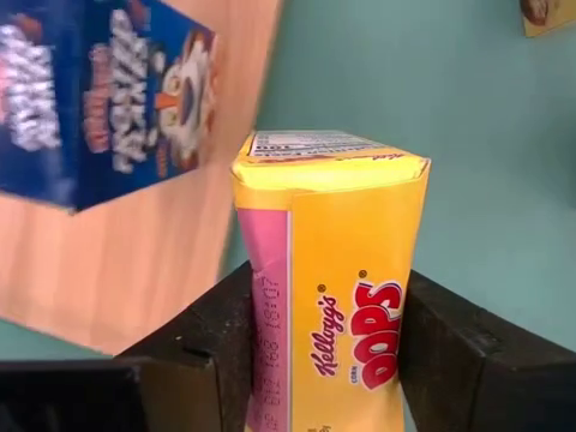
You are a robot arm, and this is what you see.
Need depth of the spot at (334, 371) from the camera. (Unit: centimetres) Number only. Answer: 8.1
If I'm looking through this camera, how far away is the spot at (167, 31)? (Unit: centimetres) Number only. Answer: 15.3
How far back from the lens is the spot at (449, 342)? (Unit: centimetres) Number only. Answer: 6.7
